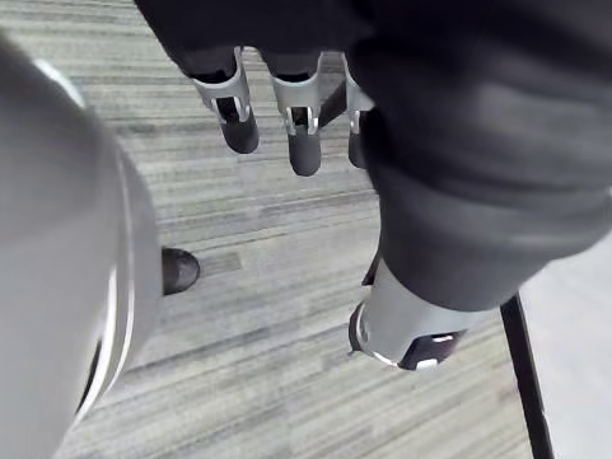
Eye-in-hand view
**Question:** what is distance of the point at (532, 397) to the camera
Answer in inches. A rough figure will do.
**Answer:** roughly 33 inches

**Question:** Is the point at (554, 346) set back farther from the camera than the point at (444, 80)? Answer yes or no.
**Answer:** yes

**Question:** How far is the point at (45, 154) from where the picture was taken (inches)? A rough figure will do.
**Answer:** roughly 6 inches

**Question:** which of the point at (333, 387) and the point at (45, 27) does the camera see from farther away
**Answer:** the point at (333, 387)

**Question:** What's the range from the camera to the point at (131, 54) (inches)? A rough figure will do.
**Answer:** roughly 22 inches

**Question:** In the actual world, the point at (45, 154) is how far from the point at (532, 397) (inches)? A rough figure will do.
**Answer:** roughly 40 inches

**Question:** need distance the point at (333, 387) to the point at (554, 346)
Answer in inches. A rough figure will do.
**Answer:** roughly 21 inches

